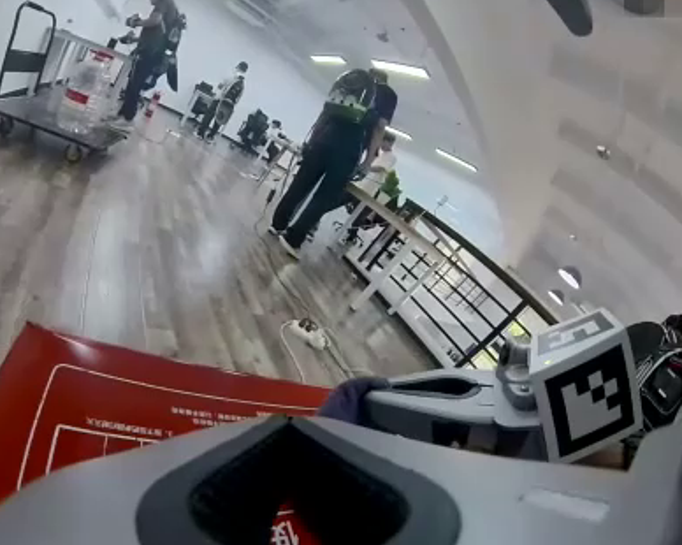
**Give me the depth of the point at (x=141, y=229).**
1.091 m

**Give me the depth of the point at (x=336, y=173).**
2.133 m

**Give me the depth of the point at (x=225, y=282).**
1.251 m

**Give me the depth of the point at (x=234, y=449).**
0.070 m

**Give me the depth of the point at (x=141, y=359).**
0.153 m

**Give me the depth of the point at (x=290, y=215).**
2.295 m

